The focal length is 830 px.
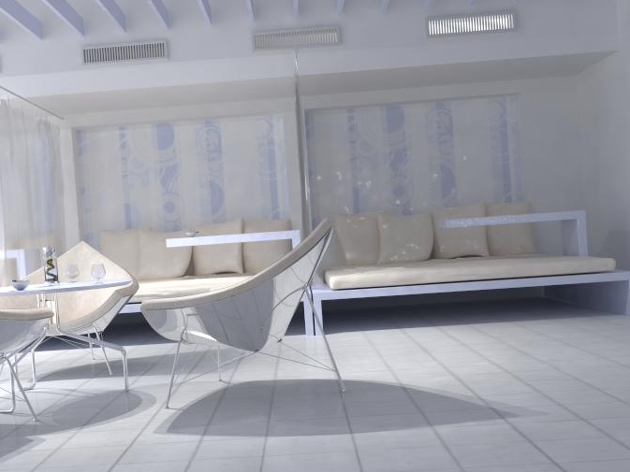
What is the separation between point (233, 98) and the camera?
299 inches

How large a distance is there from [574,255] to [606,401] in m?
3.76

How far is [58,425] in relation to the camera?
3.21 m

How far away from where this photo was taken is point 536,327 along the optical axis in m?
5.46

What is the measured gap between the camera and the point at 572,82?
7.84 m

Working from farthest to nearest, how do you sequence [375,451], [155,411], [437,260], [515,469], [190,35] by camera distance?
[437,260] > [190,35] > [155,411] > [375,451] > [515,469]

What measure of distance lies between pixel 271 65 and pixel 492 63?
181 cm

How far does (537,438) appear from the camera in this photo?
8.61ft

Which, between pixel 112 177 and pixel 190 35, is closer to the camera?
pixel 190 35

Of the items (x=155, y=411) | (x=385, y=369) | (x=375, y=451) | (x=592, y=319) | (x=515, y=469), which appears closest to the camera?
(x=515, y=469)

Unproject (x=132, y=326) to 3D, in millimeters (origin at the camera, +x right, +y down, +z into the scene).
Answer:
(-1629, 810, 7297)

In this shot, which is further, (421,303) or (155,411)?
(421,303)

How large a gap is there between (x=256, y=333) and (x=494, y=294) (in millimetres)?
4759

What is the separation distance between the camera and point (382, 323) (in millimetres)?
6254

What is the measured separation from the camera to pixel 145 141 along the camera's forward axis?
795cm

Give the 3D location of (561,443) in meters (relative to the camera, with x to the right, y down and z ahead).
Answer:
(0.74, 0.63, 2.56)

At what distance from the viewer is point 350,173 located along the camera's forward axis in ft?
26.2

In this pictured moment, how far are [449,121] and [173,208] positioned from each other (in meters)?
2.76

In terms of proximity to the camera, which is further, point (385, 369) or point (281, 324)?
point (385, 369)

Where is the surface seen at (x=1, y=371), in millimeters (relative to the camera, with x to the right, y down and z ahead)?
(-1752, 758, 4511)

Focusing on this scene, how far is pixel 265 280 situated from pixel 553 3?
4555 millimetres

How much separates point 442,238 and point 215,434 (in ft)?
16.5

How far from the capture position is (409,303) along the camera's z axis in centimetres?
779
